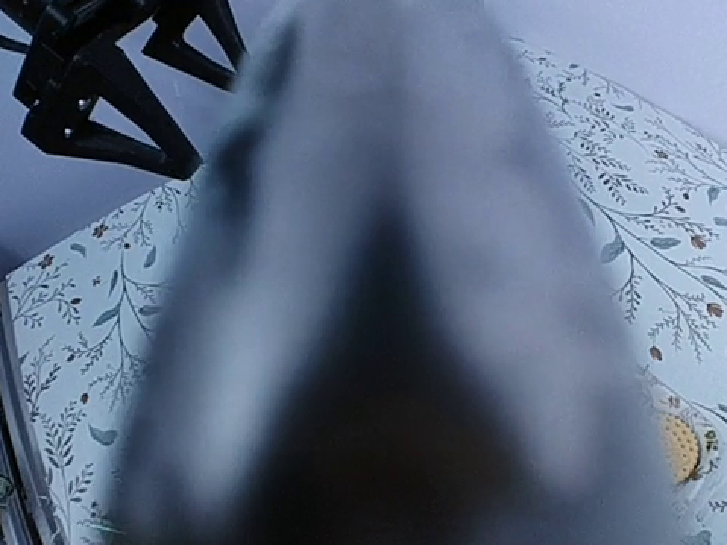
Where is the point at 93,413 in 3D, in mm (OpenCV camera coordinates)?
(-197, 101, 333)

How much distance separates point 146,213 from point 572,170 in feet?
1.349

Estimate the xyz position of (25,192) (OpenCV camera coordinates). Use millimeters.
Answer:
(-355, -84, 459)

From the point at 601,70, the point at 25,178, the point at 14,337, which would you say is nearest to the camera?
the point at 14,337

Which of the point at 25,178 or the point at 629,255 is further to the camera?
the point at 25,178

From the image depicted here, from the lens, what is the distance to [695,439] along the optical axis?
265 millimetres

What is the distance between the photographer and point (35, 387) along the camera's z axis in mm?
350

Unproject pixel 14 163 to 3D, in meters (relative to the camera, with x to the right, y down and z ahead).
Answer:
(-0.355, -0.111, 0.436)

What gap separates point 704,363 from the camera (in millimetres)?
310

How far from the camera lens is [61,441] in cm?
31.9

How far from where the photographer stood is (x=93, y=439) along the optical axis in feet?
1.048

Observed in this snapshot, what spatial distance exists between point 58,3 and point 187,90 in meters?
0.355

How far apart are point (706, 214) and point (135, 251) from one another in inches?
20.73

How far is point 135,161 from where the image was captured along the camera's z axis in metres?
0.224

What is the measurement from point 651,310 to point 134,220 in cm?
46.2

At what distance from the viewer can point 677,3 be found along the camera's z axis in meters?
0.433

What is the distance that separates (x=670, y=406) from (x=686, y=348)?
0.051 meters

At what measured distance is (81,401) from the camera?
0.340 metres

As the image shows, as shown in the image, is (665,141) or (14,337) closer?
(14,337)

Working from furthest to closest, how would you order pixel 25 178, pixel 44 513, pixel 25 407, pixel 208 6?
pixel 25 178 → pixel 25 407 → pixel 44 513 → pixel 208 6

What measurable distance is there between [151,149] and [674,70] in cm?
54.8

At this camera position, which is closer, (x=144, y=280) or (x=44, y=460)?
(x=44, y=460)

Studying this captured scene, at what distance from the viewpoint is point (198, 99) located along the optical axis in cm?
52.8
